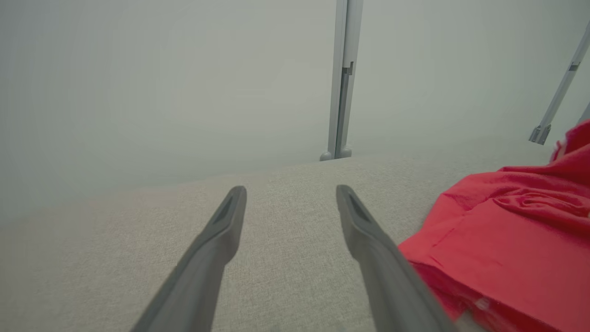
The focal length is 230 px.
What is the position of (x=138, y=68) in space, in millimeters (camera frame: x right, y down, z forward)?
(-350, -240, 489)

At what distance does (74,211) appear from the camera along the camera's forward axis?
0.320m

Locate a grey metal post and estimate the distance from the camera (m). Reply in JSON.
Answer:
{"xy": [343, 92], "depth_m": 0.669}

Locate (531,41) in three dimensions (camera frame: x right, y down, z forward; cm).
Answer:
(82.1, -46.6, 72.9)

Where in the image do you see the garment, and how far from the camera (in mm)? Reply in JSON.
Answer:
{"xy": [498, 239], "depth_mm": 210}

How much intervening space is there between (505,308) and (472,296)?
0.019 meters

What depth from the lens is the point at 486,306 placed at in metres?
0.153

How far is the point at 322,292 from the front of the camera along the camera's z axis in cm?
19.3

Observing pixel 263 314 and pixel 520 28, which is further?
pixel 520 28

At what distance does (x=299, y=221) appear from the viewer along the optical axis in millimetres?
271

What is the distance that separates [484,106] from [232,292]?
1060mm

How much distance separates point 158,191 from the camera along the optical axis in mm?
357

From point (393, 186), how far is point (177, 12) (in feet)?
1.801

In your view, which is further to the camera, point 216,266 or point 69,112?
point 69,112

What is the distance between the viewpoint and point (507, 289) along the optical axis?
16.3cm

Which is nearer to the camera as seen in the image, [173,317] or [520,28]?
[173,317]

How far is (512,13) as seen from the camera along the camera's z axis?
2.168ft

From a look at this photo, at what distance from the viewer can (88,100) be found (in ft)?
1.611

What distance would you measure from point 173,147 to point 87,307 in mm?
477
